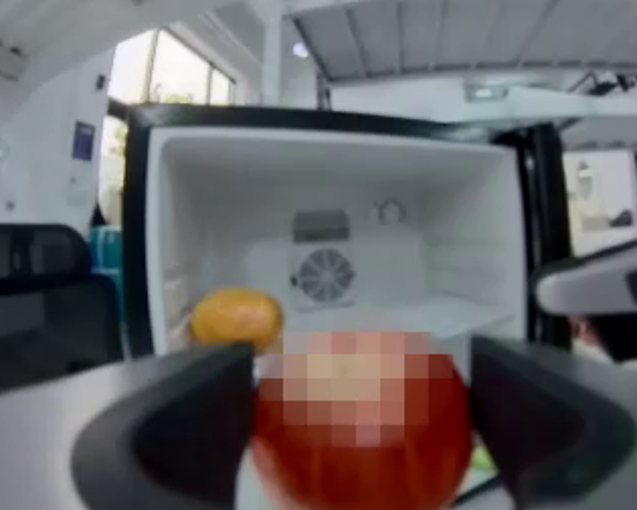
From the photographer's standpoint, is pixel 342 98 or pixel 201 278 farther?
pixel 342 98

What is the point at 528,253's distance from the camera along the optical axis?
1.015 feet

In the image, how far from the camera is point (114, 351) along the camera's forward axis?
0.84 meters

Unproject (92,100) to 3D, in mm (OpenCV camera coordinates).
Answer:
(-2842, -1731, 3039)

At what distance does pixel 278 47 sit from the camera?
79.6cm

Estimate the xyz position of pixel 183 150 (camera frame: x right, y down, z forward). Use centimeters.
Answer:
(-11.8, -8.5, 24.4)

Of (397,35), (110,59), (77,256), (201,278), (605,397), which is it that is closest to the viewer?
(605,397)

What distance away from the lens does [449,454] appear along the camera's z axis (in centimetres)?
7.5

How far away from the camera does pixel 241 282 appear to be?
0.44 m

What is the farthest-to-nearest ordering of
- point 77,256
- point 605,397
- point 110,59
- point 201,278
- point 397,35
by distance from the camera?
point 110,59 > point 397,35 > point 77,256 > point 201,278 > point 605,397

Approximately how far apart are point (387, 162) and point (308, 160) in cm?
9.2

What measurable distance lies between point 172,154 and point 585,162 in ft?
14.66

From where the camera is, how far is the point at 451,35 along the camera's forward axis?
885 mm

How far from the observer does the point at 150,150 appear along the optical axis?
0.709 feet

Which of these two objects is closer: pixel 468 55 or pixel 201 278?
pixel 201 278

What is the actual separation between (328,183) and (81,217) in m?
3.86

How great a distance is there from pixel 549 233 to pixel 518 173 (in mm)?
80

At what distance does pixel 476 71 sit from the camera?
3.695ft

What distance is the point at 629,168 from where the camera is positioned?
2.24m

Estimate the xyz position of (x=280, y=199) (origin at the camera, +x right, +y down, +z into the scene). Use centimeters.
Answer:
(-5.7, -8.1, 44.5)

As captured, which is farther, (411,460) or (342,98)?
(342,98)

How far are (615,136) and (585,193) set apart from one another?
306.3cm

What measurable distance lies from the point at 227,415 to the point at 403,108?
12.963 ft
